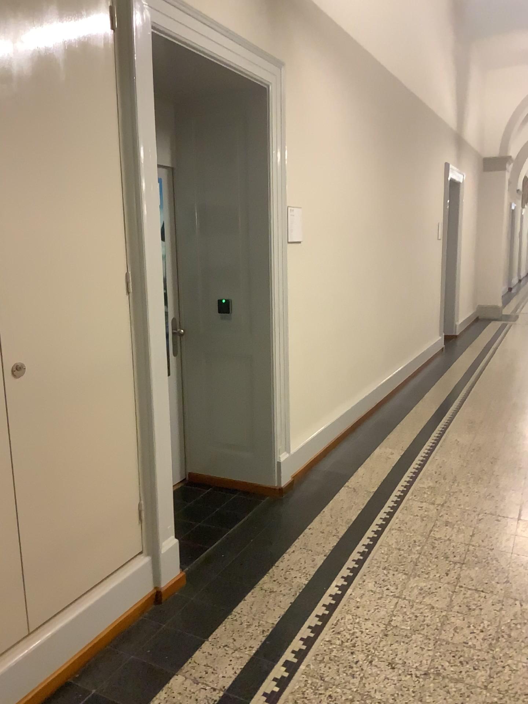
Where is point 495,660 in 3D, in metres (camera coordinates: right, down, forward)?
(0.85, 1.15, 2.13)

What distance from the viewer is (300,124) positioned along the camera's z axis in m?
3.66

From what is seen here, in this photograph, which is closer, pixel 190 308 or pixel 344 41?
pixel 190 308

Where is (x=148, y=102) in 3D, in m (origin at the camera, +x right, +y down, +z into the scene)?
(-0.44, -0.93, 2.25)

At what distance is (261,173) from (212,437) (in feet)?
5.42

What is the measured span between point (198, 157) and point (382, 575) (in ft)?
8.13

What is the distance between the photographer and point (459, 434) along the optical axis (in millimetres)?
4535

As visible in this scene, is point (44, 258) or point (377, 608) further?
point (377, 608)

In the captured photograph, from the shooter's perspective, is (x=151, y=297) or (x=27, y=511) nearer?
(x=27, y=511)

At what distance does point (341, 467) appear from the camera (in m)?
3.99

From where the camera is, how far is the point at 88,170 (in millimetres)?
2062

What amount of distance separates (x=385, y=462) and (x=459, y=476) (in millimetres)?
508

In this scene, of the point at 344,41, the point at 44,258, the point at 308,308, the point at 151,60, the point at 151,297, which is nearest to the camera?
the point at 44,258

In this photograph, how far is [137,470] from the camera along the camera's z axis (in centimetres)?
242

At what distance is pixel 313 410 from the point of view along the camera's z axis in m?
4.16

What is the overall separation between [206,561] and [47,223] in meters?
1.77

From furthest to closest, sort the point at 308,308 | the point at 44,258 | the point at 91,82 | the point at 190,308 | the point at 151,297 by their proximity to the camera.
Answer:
the point at 308,308 → the point at 190,308 → the point at 151,297 → the point at 91,82 → the point at 44,258

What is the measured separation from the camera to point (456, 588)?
2.57m

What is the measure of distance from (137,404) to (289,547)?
1.16 metres

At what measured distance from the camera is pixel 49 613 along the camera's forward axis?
6.63 ft

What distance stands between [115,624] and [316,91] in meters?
3.30

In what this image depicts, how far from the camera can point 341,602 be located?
8.15ft

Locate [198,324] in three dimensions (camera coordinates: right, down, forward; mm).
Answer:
(-404, -123, 3648)
